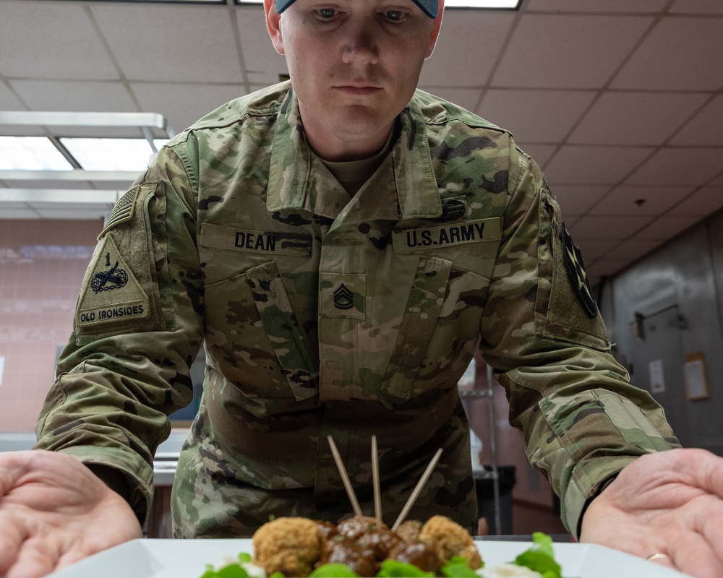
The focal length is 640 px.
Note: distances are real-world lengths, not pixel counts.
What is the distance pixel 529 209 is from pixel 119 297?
26.0 inches

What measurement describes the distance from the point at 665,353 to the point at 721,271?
1234 mm

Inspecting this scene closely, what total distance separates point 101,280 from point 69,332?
15.1 feet

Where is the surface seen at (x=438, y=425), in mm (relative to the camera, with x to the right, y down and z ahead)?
(141, 252, 1185)

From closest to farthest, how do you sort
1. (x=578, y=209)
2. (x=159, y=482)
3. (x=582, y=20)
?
1. (x=159, y=482)
2. (x=582, y=20)
3. (x=578, y=209)

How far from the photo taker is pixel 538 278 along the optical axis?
1025mm

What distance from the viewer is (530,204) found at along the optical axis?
3.56 ft

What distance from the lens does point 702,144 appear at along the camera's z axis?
4332 mm

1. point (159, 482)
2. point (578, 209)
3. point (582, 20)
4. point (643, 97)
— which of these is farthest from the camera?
point (578, 209)

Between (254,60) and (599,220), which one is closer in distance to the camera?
(254,60)

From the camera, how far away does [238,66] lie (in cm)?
363

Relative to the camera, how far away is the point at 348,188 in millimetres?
1104

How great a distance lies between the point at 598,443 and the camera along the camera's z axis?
82 cm

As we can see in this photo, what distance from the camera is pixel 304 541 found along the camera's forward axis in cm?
60

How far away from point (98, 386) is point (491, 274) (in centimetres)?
62

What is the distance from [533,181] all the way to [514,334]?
279mm

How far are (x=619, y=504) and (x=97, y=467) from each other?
0.59m

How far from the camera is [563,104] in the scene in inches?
154

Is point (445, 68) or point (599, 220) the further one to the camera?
point (599, 220)

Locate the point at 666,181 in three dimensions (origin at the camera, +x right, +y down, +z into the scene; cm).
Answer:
(232, -82, 491)

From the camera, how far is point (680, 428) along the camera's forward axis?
241 inches

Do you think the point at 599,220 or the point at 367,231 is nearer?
the point at 367,231

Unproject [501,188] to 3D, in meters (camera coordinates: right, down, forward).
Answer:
(0.24, -0.17, 1.08)
